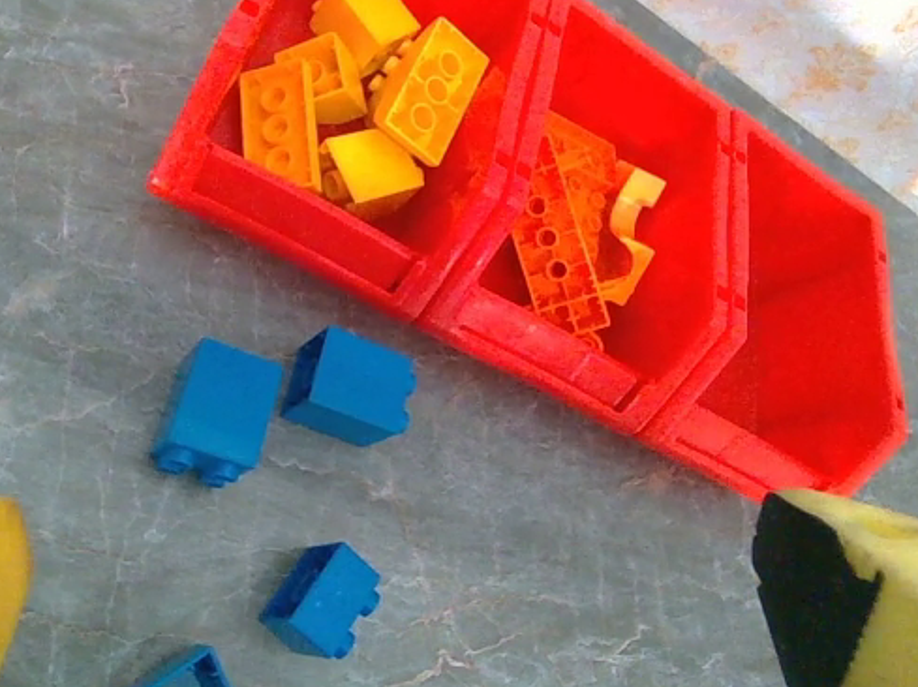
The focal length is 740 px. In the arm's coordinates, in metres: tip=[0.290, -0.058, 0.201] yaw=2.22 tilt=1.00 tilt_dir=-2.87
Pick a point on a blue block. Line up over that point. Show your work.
Blue block: at (351, 387)
Where the gripper would land: (107, 583)
Error right in the image ≈ 0.073 m
Error up in the image ≈ 0.068 m
Image right, in the arm's axes = (cos(yaw), sin(yaw)) = (cos(2.22), sin(2.22)) = (-0.605, 0.797)
Image up, in the arm's axes = (-sin(yaw), cos(yaw)) = (-0.797, -0.605)
Move = error right × image right + error up × image up = 0.073 × (-0.605, 0.797) + 0.068 × (-0.797, -0.605) = (-0.098, 0.017) m
Target = tip + move = (0.290, -0.058) + (-0.098, 0.017) = (0.192, -0.041) m
Distance to move = √((-0.098)² + 0.017²) = 0.099 m
Lined up already (within 0.02 m)? 0.099 ≥ 0.02, so no
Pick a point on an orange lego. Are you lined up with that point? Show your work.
Orange lego: at (276, 92)
Where the gripper would land: (107, 583)
Error right in the image ≈ 0.040 m
Error up in the image ≈ 0.201 m
Image right, in the arm's axes = (cos(yaw), sin(yaw)) = (cos(2.22), sin(2.22)) = (-0.605, 0.797)
Image up, in the arm's axes = (-sin(yaw), cos(yaw)) = (-0.797, -0.605)
Move = error right × image right + error up × image up = 0.040 × (-0.605, 0.797) + 0.201 × (-0.797, -0.605) = (-0.184, -0.090) m
Target = tip + move = (0.290, -0.058) + (-0.184, -0.090) = (0.106, -0.148) m
Distance to move = √((-0.184)² + (-0.090)²) = 0.205 m
Lined up (within 0.02 m)? 0.205 ≥ 0.02, so no
